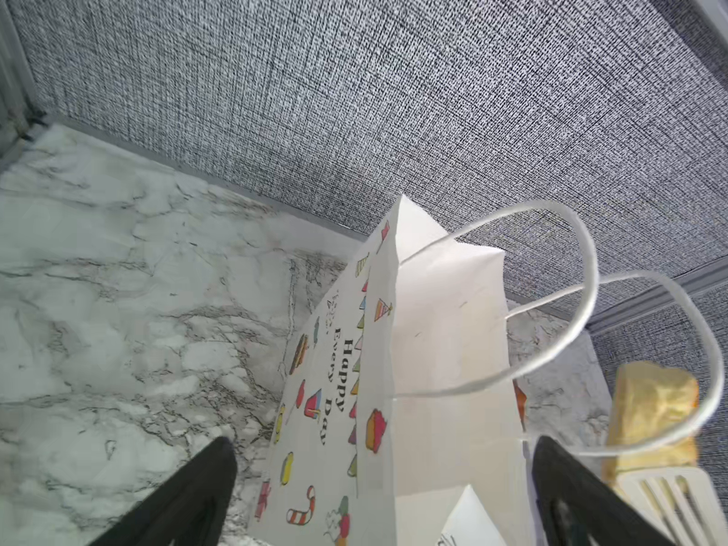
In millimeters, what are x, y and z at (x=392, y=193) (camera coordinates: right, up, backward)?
(53, 129, -537)

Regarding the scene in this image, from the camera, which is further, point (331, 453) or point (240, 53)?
point (240, 53)

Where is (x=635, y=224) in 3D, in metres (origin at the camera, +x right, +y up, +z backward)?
(0.517, 0.087, -0.550)

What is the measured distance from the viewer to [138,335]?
0.351 metres

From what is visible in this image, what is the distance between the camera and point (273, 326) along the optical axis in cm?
41.9

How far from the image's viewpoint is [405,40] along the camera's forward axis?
14.33 inches

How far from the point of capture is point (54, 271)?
0.348 m

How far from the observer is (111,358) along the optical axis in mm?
331

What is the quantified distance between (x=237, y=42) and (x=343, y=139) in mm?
165

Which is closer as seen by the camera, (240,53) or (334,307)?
(334,307)

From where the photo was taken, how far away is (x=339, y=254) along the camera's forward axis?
0.529m

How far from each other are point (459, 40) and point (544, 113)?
6.13 inches

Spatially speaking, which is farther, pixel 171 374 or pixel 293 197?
pixel 293 197

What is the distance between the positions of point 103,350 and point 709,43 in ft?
2.424

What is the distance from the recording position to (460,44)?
0.360m

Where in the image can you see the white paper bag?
(427, 378)

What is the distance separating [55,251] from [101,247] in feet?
0.125

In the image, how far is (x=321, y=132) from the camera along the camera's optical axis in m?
0.461
